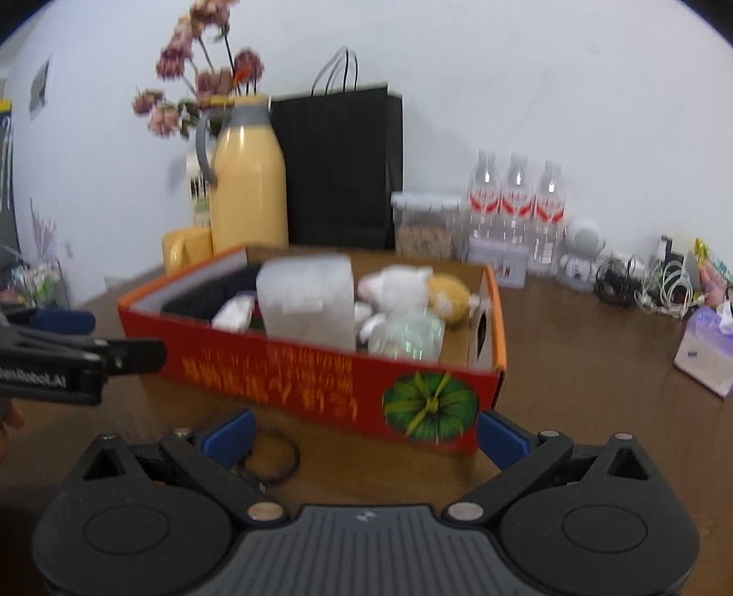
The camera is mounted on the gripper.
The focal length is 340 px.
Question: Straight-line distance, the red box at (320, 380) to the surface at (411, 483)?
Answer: approx. 8.6 cm

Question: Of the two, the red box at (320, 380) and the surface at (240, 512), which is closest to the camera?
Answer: the surface at (240, 512)

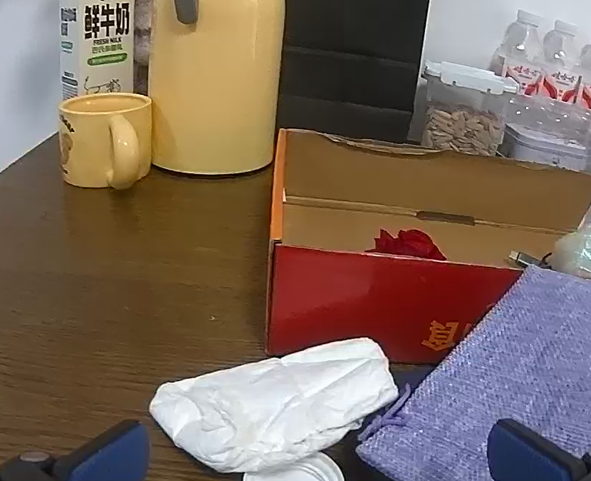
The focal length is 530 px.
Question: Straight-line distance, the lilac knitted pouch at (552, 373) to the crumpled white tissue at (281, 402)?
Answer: approx. 11.5 cm

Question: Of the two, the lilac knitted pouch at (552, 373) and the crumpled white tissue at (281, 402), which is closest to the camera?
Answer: the lilac knitted pouch

